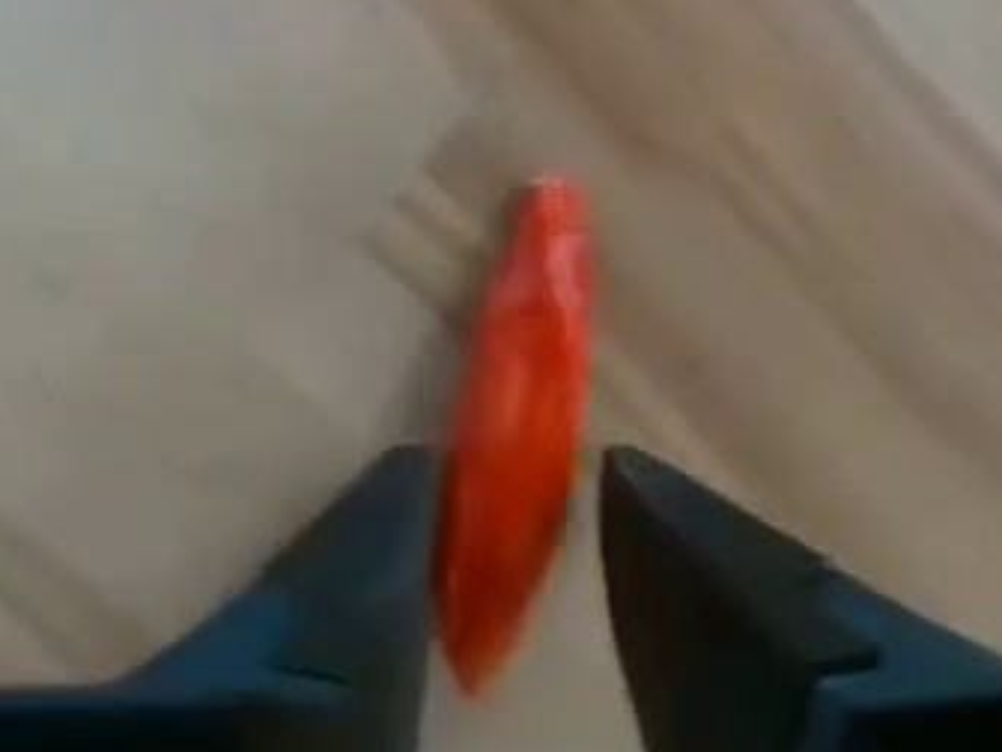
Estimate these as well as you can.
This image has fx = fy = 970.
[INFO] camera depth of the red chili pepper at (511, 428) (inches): 4.0
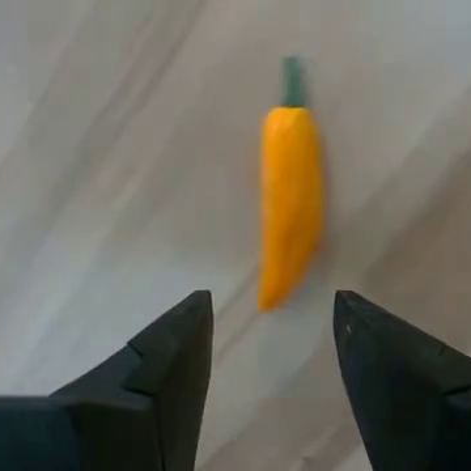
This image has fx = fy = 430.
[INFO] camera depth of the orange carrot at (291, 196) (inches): 4.3
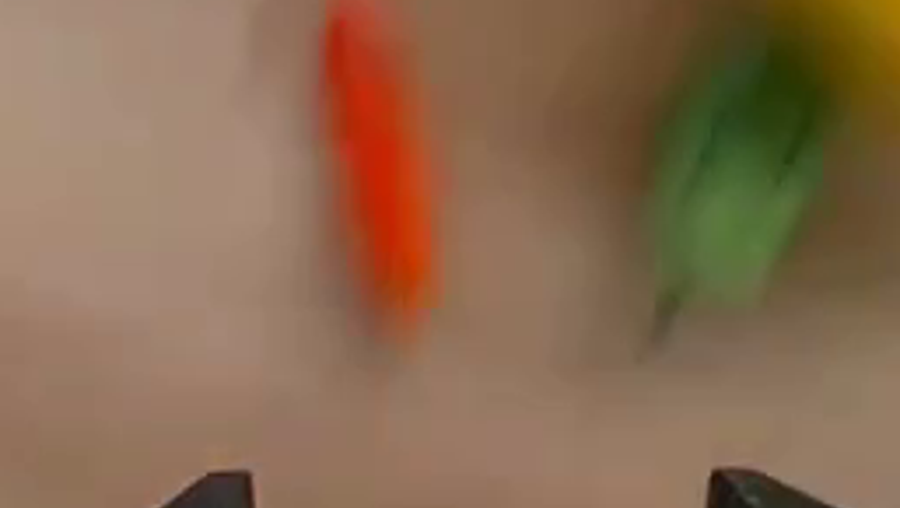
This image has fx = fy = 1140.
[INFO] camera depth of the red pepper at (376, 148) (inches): 7.2
